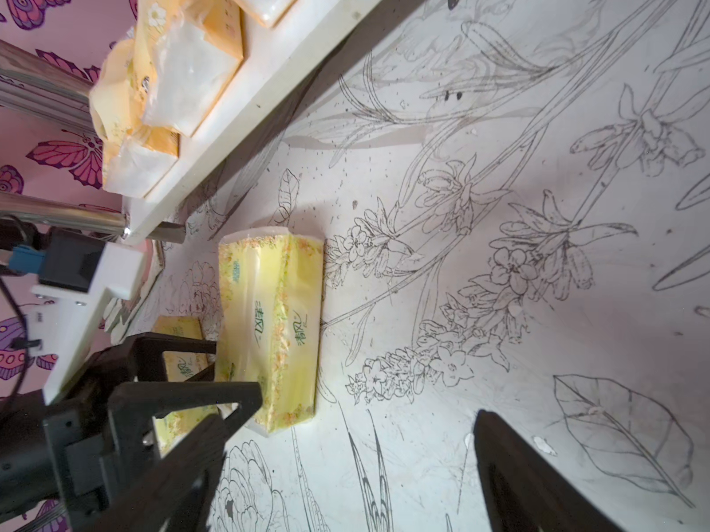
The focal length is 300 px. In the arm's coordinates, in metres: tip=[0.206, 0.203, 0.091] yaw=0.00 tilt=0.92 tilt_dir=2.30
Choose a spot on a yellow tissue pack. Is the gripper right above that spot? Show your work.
Yellow tissue pack: at (270, 261)
Where the gripper would land: (456, 386)
Error right in the image ≈ -0.113 m
Error up in the image ≈ 0.069 m
Image right, in the arm's axes = (cos(yaw), sin(yaw)) = (cos(0.00), sin(0.00)) = (1.000, 0.000)
Image up, in the arm's axes = (-sin(yaw), cos(yaw)) = (0.000, 1.000)
Move = error right · image right + error up · image up = -0.113 · (1.000, 0.000) + 0.069 · (0.000, 1.000) = (-0.113, 0.069) m
Goal = tip + move = (0.206, 0.203) + (-0.113, 0.069) = (0.093, 0.272) m
Distance to move = √((-0.113)² + 0.069²) = 0.132 m
Lined up (within 0.02 m)? 0.132 ≥ 0.02, so no
